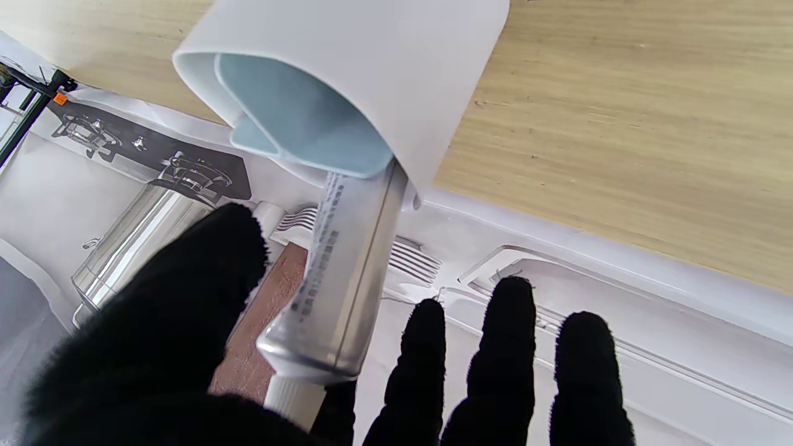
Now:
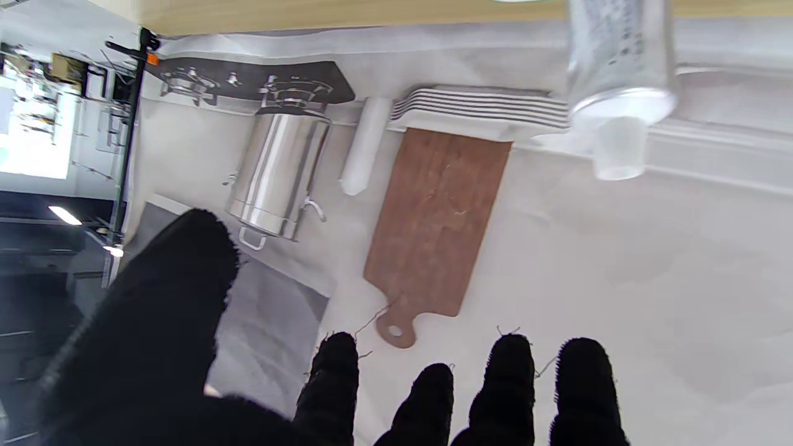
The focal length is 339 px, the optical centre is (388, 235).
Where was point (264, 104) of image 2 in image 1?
[161, 176]
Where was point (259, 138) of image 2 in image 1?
[141, 208]
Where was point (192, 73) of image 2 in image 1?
[96, 124]
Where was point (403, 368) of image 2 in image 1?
out of view
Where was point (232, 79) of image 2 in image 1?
[137, 142]
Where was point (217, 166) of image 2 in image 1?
[84, 225]
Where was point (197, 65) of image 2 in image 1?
[105, 119]
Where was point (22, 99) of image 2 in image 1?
out of view
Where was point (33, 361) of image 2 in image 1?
out of view
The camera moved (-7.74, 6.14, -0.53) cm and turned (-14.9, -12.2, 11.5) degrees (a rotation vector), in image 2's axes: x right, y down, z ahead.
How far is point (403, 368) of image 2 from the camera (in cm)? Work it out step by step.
Match in image 1: out of view, so can't triangulate
Depth by eye ≈ 54.7 cm
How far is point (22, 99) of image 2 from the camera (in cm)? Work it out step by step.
Match in image 1: out of view, so can't triangulate
Depth by eye ≈ 458.5 cm
